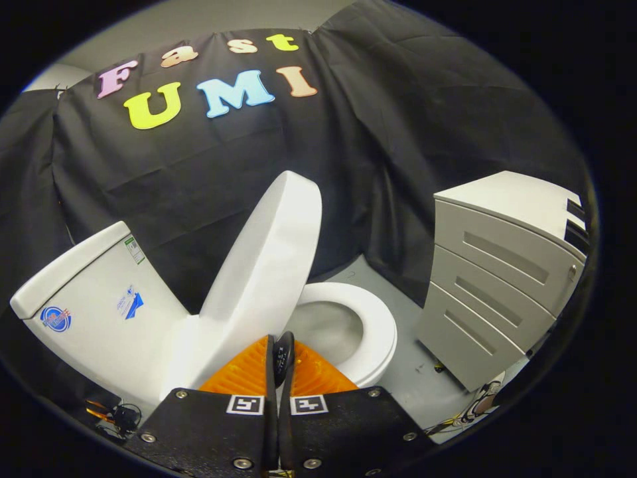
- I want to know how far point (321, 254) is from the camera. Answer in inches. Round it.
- Close to 46 inches.
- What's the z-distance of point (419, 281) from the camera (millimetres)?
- Roughly 997 millimetres from the viewpoint.
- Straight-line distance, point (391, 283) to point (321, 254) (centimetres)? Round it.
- 41 centimetres or so.
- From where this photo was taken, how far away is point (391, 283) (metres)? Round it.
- Roughly 1.01 metres.
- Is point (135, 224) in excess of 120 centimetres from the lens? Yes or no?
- no
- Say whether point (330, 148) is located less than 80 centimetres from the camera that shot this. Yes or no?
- no
